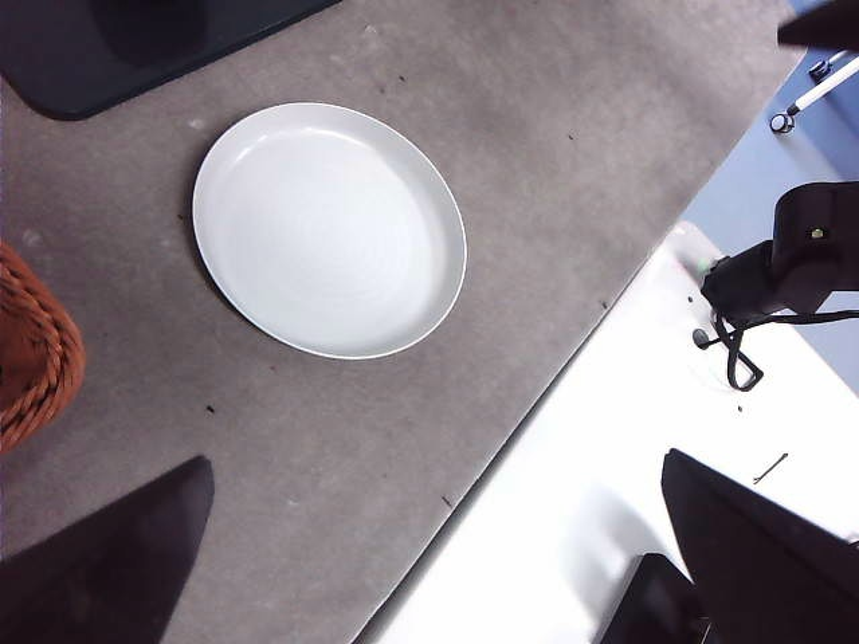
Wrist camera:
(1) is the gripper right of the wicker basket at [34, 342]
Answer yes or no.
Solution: yes
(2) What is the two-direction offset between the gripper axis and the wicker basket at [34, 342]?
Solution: Left by 18.5 cm; down by 3.5 cm.
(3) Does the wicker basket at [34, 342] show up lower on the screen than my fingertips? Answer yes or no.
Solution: No.
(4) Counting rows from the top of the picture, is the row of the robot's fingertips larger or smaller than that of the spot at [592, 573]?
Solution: Smaller.
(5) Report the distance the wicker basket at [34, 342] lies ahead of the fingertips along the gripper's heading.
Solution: Approximately 15.3 cm.
